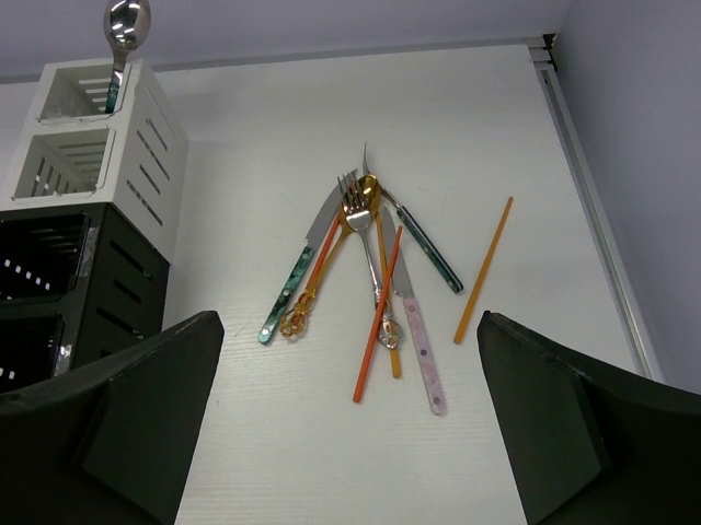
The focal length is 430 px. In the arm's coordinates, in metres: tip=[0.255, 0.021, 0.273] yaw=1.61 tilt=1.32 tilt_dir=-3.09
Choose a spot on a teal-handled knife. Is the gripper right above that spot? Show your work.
Teal-handled knife: pixel (320, 226)
Spot straight below the gripper: (366, 417)
Offset right in the image: about -0.047 m
Offset up in the image: about 0.204 m
Image right, in the arm's axes = (cos(yaw), sin(yaw)) = (cos(1.61), sin(1.61)) = (-0.039, 0.999)
Image up, in the arm's axes = (-sin(yaw), cos(yaw)) = (-0.999, -0.039)
Move = offset right * image right + offset up * image up = -0.047 * (-0.039, 0.999) + 0.204 * (-0.999, -0.039) = (-0.202, -0.055) m
New position = tip + move = (0.255, 0.021) + (-0.202, -0.055) = (0.053, -0.034) m
Length of the move = sqrt((-0.202)^2 + (-0.055)^2) = 0.209 m
Lined up (within 0.02 m)? 0.209 >= 0.02, so no
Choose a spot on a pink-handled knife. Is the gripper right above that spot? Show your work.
Pink-handled knife: pixel (400, 279)
Spot straight below the gripper: (366, 417)
Offset right in the image: about 0.039 m
Offset up in the image: about 0.137 m
Image right, in the arm's axes = (cos(yaw), sin(yaw)) = (cos(1.61), sin(1.61)) = (-0.039, 0.999)
Image up, in the arm's axes = (-sin(yaw), cos(yaw)) = (-0.999, -0.039)
Move = offset right * image right + offset up * image up = 0.039 * (-0.039, 0.999) + 0.137 * (-0.999, -0.039) = (-0.138, 0.034) m
New position = tip + move = (0.255, 0.021) + (-0.138, 0.034) = (0.117, 0.055) m
Length of the move = sqrt((-0.138)^2 + 0.034^2) = 0.142 m
Lined up (within 0.02 m)? 0.142 >= 0.02, so no
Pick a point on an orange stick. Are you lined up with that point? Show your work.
Orange stick: pixel (395, 251)
Spot straight below the gripper: (366, 417)
Offset right in the image: about 0.036 m
Offset up in the image: about 0.168 m
Image right, in the arm's axes = (cos(yaw), sin(yaw)) = (cos(1.61), sin(1.61)) = (-0.039, 0.999)
Image up, in the arm's axes = (-sin(yaw), cos(yaw)) = (-0.999, -0.039)
Move = offset right * image right + offset up * image up = 0.036 * (-0.039, 0.999) + 0.168 * (-0.999, -0.039) = (-0.169, 0.029) m
New position = tip + move = (0.255, 0.021) + (-0.169, 0.029) = (0.086, 0.050) m
Length of the move = sqrt((-0.169)^2 + 0.029^2) = 0.171 m
Lined up (within 0.02 m)? 0.171 >= 0.02, so no
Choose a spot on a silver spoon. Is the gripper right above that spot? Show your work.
Silver spoon: pixel (123, 24)
Spot straight below the gripper: (366, 417)
Offset right in the image: about -0.228 m
Offset up in the image: about 0.349 m
Image right, in the arm's axes = (cos(yaw), sin(yaw)) = (cos(1.61), sin(1.61)) = (-0.039, 0.999)
Image up, in the arm's axes = (-sin(yaw), cos(yaw)) = (-0.999, -0.039)
Move = offset right * image right + offset up * image up = -0.228 * (-0.039, 0.999) + 0.349 * (-0.999, -0.039) = (-0.340, -0.241) m
New position = tip + move = (0.255, 0.021) + (-0.340, -0.241) = (-0.085, -0.220) m
Length of the move = sqrt((-0.340)^2 + (-0.241)^2) = 0.417 m
Lined up (within 0.02 m)? 0.417 >= 0.02, so no
